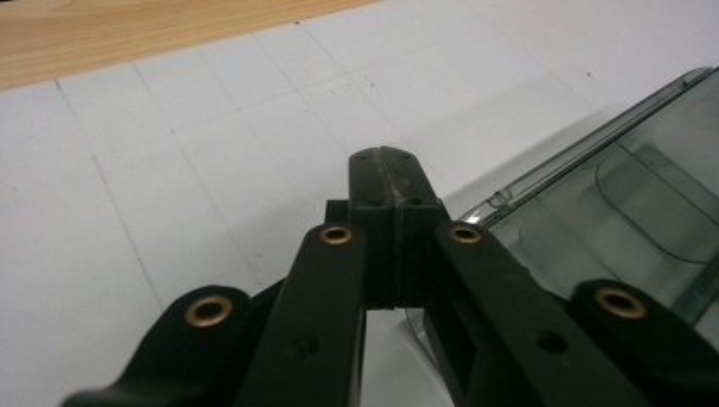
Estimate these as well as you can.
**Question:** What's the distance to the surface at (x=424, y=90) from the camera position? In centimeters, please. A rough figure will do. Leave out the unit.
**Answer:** 20

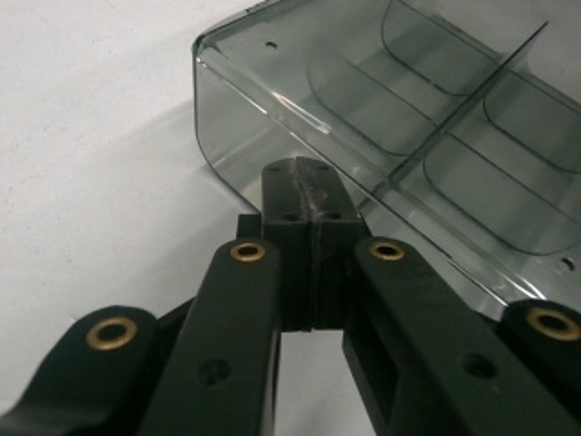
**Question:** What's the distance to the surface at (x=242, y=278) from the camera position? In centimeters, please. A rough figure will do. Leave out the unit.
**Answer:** 7

